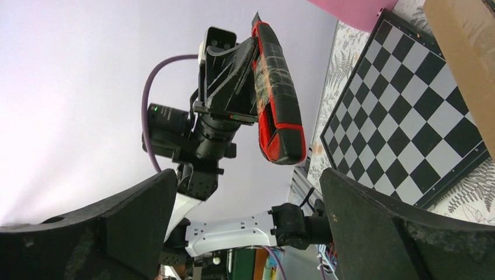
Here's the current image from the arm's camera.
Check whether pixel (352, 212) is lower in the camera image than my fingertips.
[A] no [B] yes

B

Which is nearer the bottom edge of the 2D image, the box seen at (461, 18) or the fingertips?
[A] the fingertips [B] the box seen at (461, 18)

A

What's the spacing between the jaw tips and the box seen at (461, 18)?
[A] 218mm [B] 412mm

A

